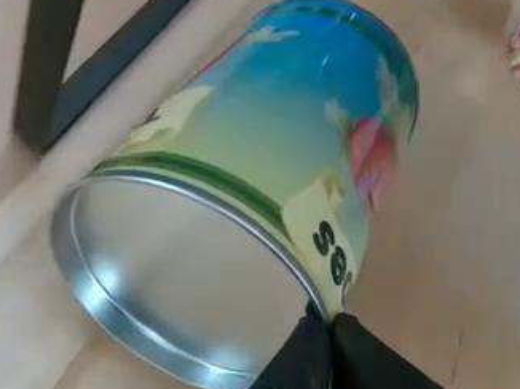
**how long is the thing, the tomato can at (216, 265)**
approximately 12.1 centimetres

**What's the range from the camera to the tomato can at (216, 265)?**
approximately 14.9 centimetres

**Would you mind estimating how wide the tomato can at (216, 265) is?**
approximately 6.2 centimetres

